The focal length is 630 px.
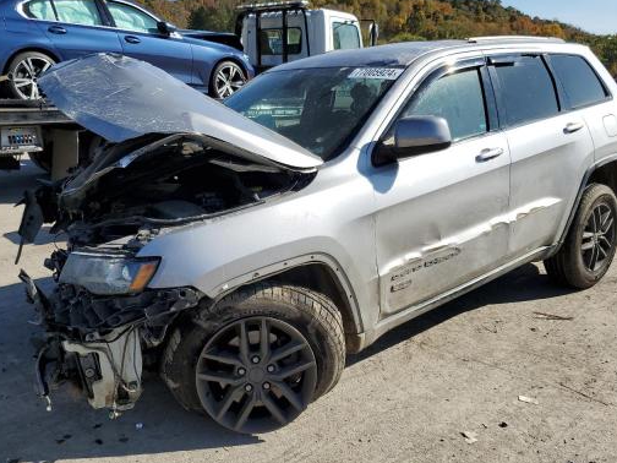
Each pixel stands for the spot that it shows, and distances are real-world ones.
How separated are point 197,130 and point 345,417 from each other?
5.14 feet

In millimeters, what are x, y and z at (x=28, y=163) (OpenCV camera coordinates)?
(-4992, -1215, 11323)

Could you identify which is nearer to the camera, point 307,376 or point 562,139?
point 307,376

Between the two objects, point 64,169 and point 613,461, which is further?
point 64,169

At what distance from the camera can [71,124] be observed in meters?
7.58

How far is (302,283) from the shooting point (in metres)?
3.13

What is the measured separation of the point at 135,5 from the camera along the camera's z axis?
908 cm

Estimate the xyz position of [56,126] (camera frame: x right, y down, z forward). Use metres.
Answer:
(-3.04, -1.27, 7.66)

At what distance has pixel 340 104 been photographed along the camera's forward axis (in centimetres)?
360

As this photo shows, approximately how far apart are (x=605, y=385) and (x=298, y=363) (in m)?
1.69

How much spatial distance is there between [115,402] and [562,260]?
3313 mm

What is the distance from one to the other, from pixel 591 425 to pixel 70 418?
256cm

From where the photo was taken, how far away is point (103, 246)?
2.76m

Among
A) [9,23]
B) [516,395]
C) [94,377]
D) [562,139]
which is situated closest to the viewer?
[94,377]

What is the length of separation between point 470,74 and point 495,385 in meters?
1.86

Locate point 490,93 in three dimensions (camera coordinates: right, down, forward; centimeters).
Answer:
(114, -87, 393)

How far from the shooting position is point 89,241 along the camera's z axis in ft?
9.62

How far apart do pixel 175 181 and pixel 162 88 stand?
22.2 inches

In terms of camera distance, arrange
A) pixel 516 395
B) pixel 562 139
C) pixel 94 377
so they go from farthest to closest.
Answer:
pixel 562 139 > pixel 516 395 > pixel 94 377

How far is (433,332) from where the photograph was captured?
4.08 metres

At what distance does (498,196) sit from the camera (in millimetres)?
3789

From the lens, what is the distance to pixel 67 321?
8.86 ft
